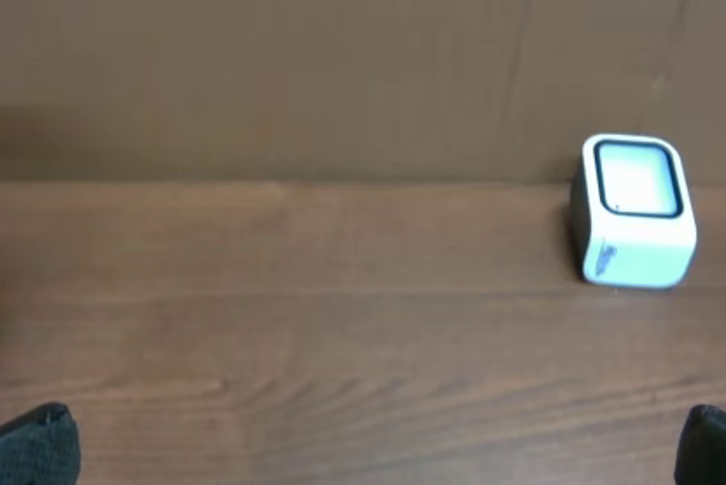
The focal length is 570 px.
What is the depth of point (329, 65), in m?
0.545
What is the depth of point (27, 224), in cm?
56.4
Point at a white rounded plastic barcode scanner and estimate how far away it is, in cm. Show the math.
Pixel: (634, 226)
Edges: (632, 135), (632, 286)
Apparent size = 286 - 135 = 151 px
Actual size ~ 13.8 cm
Depth = focal length * actual size / apparent size = 570 * 13.8 / 151 = 52.1 cm
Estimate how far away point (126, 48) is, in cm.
53.2
